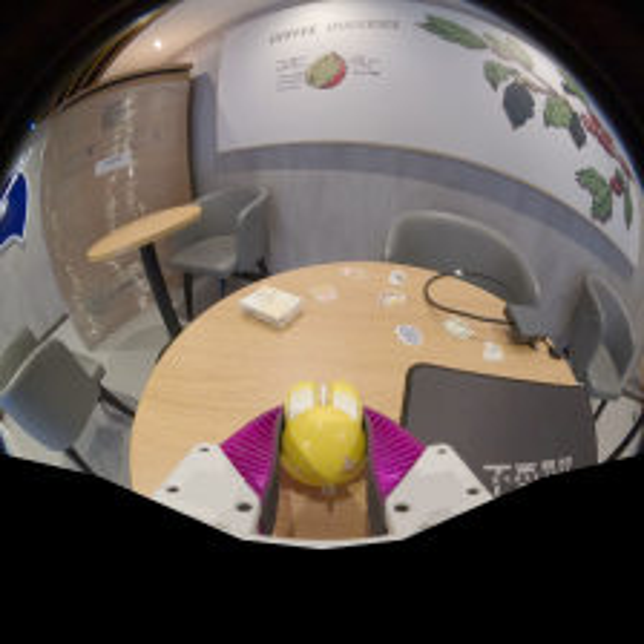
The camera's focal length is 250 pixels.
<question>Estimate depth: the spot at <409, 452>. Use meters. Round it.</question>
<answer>0.10 meters</answer>
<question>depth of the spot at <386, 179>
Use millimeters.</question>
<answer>1085 millimeters</answer>
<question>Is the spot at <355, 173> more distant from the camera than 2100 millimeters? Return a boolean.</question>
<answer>False</answer>
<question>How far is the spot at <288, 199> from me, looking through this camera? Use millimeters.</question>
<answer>1392 millimeters</answer>
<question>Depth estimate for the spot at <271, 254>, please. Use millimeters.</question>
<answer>1703 millimeters</answer>
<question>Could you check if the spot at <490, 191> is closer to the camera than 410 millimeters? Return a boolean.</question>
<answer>False</answer>
